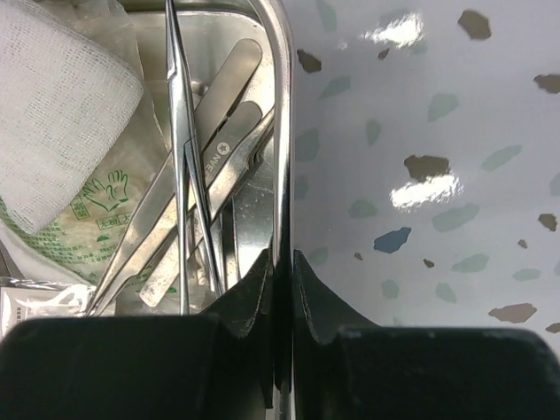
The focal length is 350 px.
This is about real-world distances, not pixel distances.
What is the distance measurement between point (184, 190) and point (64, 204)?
0.141 feet

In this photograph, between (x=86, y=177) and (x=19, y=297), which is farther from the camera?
(x=19, y=297)

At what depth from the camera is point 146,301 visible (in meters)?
0.151

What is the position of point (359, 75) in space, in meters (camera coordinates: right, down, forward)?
(0.034, -0.057, 0.148)

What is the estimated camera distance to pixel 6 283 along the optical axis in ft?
0.491

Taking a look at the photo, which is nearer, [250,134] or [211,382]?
[211,382]

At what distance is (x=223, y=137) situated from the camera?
0.135 metres

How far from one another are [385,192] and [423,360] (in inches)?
5.48

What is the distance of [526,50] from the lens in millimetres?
133

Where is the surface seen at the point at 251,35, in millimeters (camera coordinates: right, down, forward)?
(-11, -65, 130)

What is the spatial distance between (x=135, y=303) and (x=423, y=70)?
158 mm

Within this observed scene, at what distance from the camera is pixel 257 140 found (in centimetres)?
13.6

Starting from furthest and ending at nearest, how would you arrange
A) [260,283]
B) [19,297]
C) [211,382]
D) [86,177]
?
1. [19,297]
2. [86,177]
3. [260,283]
4. [211,382]

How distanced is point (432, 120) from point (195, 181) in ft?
0.337

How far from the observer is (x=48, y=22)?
11.0cm

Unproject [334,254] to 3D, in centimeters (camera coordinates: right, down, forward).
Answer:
(2.8, 2.3, 18.0)

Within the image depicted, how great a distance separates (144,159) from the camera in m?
0.134

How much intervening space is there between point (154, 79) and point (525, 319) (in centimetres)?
20.5

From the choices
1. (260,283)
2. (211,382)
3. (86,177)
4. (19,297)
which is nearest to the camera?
(211,382)

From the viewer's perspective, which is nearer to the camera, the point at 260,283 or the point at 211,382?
the point at 211,382

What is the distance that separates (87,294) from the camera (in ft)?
0.491

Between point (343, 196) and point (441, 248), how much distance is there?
55mm

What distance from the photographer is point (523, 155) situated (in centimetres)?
14.6
